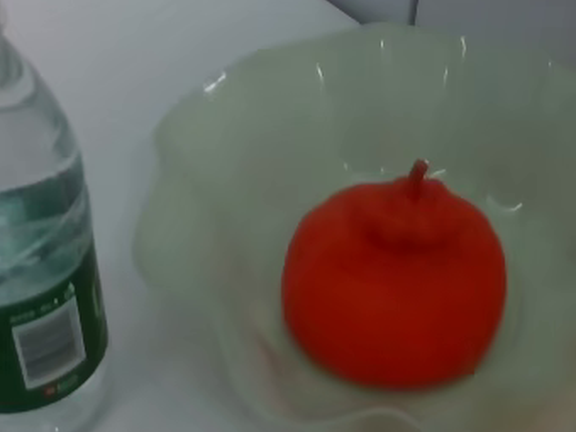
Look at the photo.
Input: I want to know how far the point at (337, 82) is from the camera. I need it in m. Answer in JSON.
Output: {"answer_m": 0.443}
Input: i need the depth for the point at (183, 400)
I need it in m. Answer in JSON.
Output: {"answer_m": 0.379}
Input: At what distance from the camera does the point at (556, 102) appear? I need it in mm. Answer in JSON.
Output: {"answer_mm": 432}
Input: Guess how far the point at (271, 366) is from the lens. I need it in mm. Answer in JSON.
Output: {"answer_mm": 384}
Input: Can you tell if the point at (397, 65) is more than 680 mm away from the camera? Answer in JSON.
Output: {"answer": false}
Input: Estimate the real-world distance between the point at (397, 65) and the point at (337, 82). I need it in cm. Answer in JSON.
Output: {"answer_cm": 2.8}
